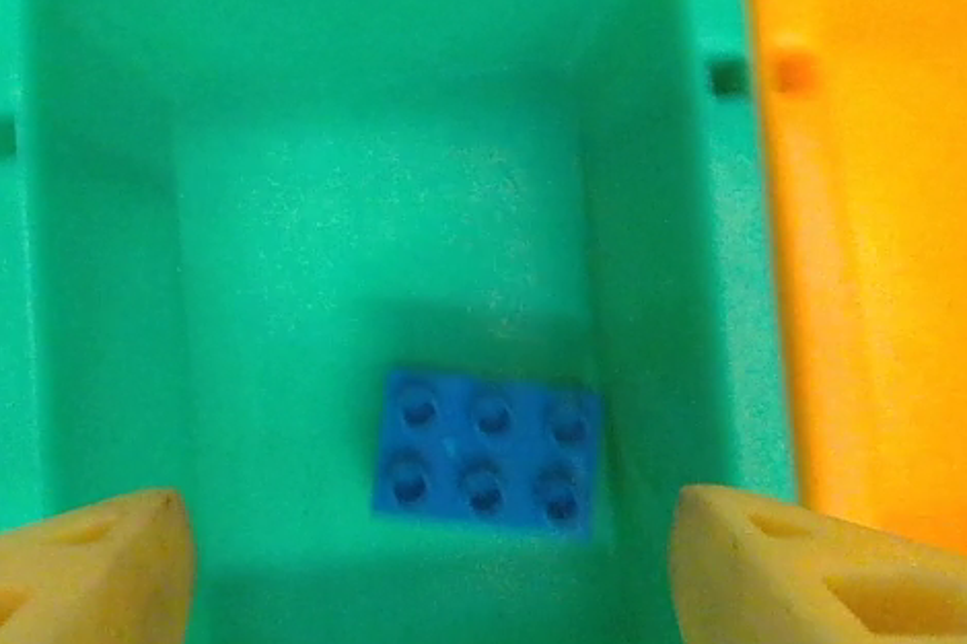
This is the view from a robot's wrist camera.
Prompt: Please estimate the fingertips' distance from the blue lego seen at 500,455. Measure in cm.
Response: approx. 8.4cm

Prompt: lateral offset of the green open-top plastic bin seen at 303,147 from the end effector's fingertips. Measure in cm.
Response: left: 3.0cm

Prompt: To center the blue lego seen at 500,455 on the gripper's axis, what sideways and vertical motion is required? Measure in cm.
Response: right: 1.6cm / down: 4.8cm

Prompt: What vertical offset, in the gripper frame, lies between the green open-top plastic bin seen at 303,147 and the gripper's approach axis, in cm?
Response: up: 0.5cm

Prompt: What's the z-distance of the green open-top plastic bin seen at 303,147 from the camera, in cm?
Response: approx. 19.6cm

